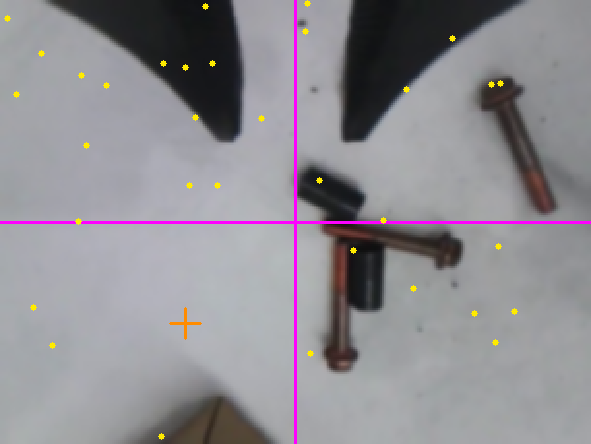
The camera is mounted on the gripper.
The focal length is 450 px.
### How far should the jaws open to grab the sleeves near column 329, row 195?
1.8 cm

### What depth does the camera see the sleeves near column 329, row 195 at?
24.2 cm

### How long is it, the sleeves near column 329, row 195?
3.6 cm

